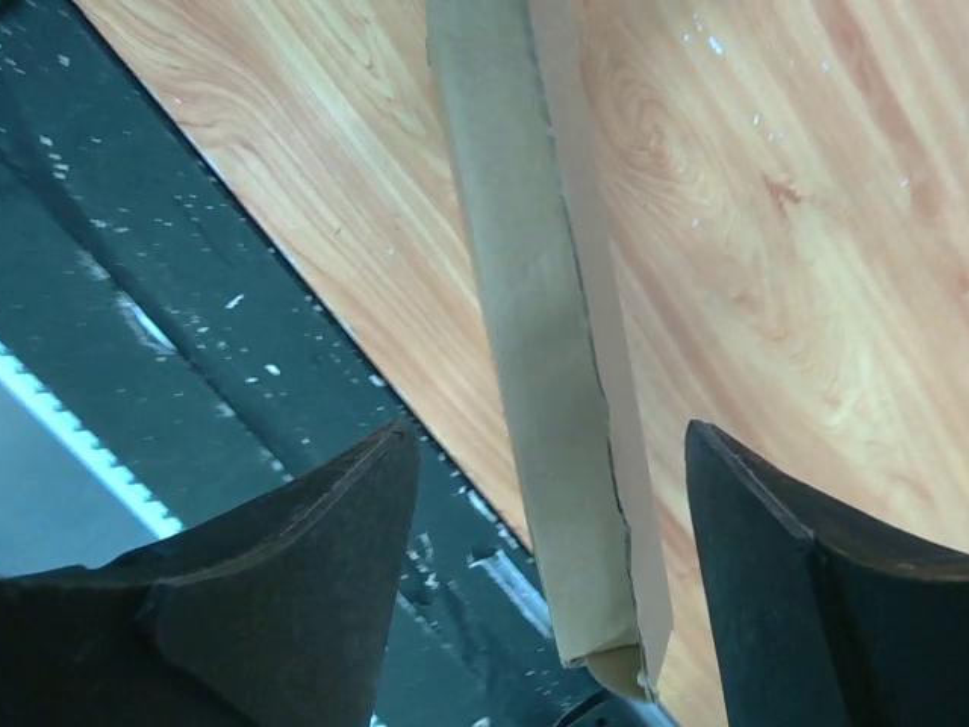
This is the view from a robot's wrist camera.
Is 160mm more than the distance from the fingertips to the cardboard at (503, 41)? (Y/N)

Y

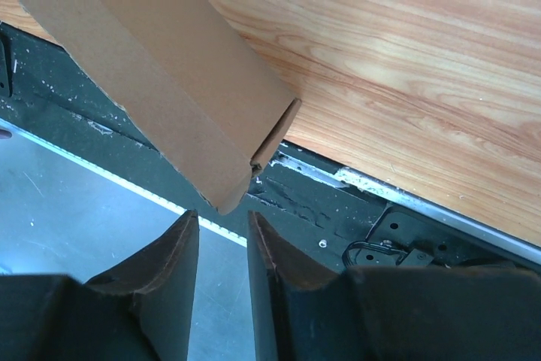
Is 57mm more than the distance from the fingertips to the cardboard at (161, 52)? (Y/N)

N

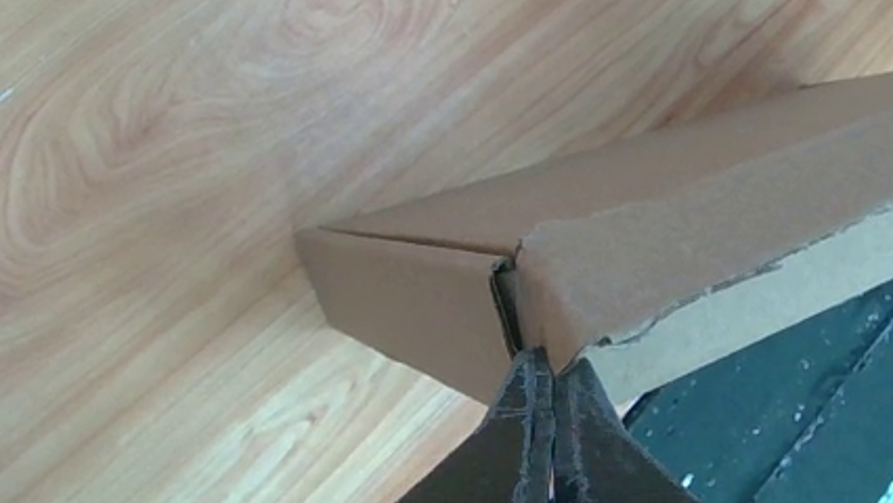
Is 50mm more than the distance from the fingertips to the cardboard at (640, 254)? (Y/N)

Y

